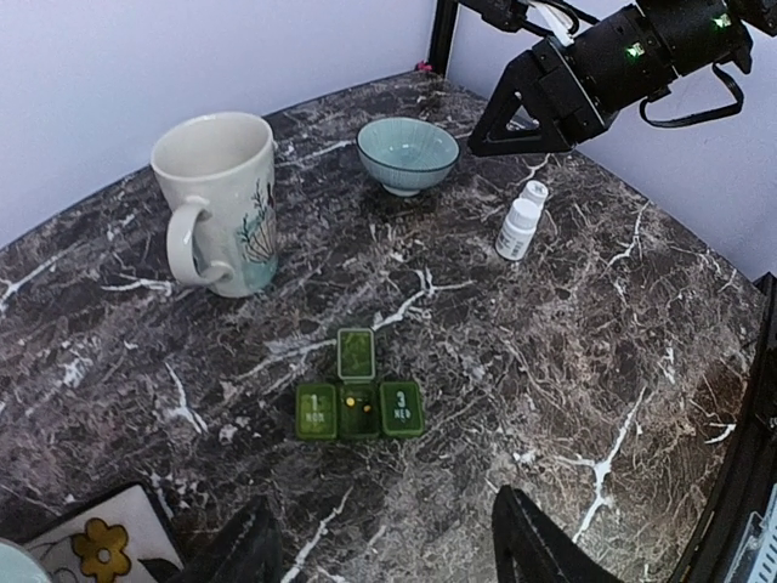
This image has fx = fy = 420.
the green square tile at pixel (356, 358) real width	2.6cm
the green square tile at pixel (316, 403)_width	2.7cm
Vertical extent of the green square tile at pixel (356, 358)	2.9cm
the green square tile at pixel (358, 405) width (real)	2.7cm
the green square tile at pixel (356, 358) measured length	4.1cm
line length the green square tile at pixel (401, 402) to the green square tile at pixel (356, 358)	4.8cm
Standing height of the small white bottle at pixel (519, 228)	5.9cm
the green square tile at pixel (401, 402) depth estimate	28.1cm
